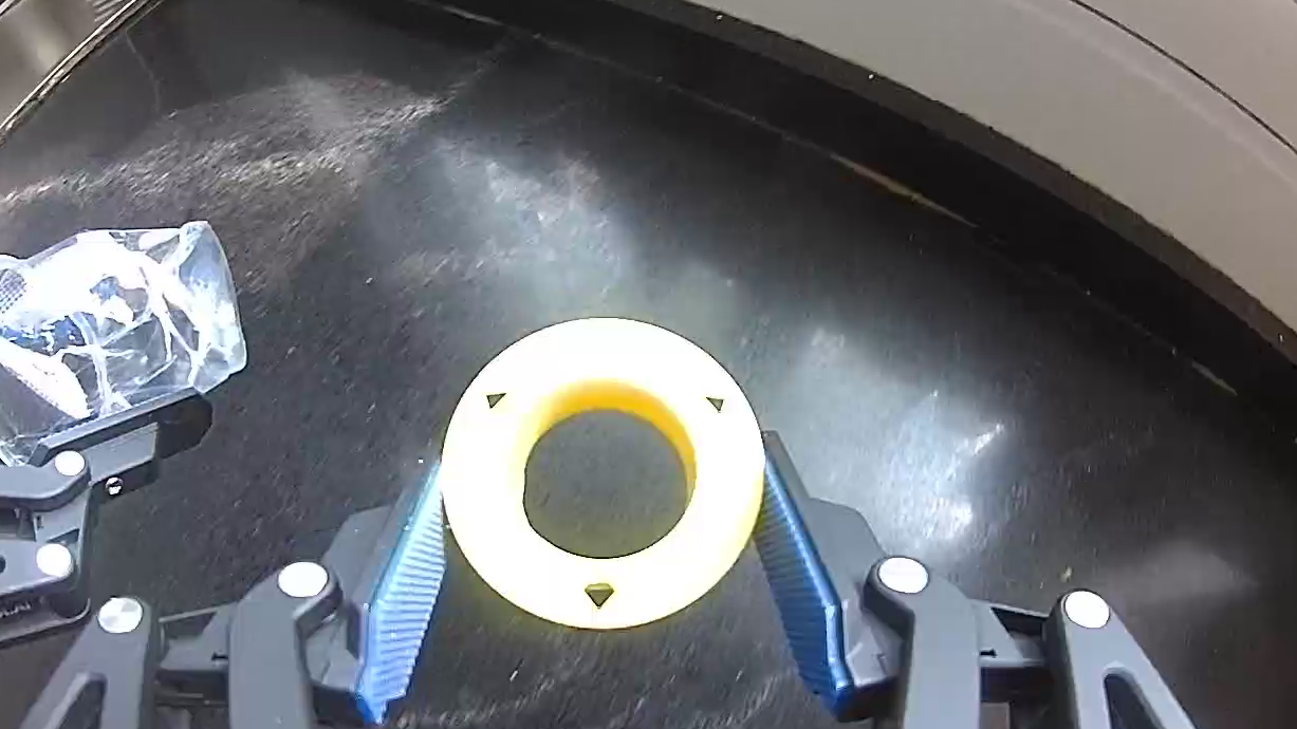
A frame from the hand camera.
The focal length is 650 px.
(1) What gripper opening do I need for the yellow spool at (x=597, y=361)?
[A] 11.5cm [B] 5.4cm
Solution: B
